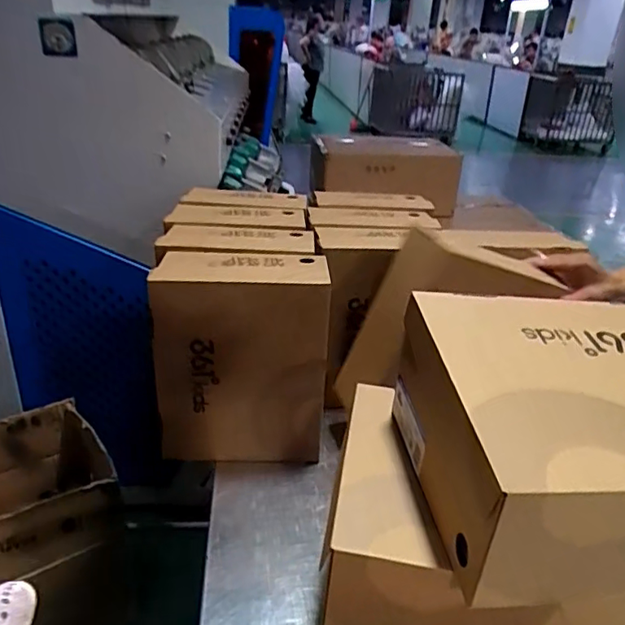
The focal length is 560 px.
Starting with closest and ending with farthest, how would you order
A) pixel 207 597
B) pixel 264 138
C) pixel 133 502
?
1. pixel 207 597
2. pixel 133 502
3. pixel 264 138

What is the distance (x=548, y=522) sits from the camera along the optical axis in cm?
38.6

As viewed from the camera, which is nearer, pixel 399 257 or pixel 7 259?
pixel 399 257

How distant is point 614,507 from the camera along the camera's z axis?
385 millimetres

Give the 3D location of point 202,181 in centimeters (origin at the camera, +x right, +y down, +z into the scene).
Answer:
(-25.1, -29.9, 126.5)

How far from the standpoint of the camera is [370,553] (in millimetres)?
466

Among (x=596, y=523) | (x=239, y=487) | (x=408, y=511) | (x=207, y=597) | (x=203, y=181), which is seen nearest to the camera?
(x=596, y=523)

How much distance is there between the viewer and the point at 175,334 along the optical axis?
0.775 metres

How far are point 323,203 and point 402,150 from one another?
64.42 inches

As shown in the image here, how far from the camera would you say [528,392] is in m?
0.464

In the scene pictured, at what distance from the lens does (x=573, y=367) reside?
0.500m

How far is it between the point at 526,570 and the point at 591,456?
3.78 inches

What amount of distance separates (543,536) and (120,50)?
3.327 ft

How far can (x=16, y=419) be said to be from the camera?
4.363ft

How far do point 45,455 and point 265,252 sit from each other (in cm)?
91.8

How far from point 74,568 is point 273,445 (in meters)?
0.633

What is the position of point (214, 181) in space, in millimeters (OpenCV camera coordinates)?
(-219, -292, 1245)

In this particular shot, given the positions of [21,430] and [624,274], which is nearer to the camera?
[624,274]

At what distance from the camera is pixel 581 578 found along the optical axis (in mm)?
420

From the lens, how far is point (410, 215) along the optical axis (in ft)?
3.605

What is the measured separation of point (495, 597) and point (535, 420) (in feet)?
0.446

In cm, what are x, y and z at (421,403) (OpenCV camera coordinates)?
(10.5, 8.8, 53.8)

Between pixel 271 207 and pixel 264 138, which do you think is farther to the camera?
pixel 264 138
